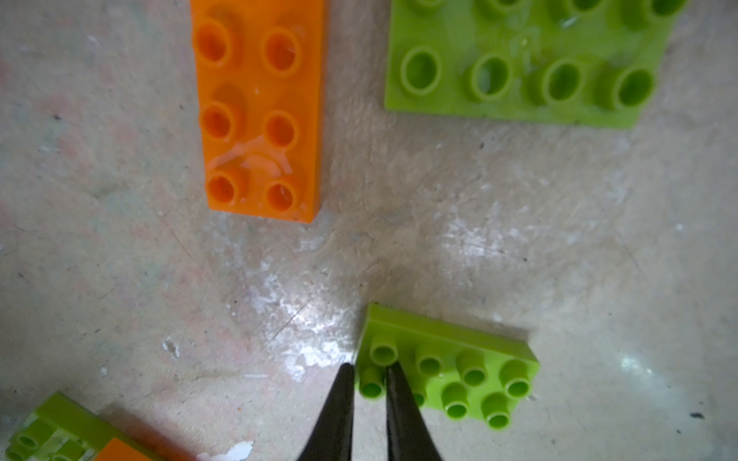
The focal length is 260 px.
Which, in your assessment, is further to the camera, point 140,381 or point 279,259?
point 140,381

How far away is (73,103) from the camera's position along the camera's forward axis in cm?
7.9

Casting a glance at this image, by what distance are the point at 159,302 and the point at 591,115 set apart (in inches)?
6.03

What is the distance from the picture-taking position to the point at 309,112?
0.218 feet

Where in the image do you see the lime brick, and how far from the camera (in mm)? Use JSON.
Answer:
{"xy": [460, 379], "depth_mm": 95}

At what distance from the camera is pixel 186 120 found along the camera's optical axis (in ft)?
0.26

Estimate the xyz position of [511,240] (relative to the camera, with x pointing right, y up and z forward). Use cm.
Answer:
(4.8, -0.4, 8.7)

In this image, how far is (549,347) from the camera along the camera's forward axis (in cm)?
10.1

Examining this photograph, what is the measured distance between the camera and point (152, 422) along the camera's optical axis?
128 mm

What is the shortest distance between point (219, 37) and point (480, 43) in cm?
6.2

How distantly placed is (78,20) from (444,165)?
11.0 cm

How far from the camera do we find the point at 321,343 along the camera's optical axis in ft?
0.35

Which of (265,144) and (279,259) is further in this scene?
(279,259)

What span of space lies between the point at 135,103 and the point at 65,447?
15.1 cm

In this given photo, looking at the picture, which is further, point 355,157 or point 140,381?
point 140,381

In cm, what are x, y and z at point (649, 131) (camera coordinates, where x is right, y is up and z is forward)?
(8.1, 2.6, 7.4)

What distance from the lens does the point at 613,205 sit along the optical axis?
8.1 centimetres

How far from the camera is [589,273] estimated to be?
89 mm
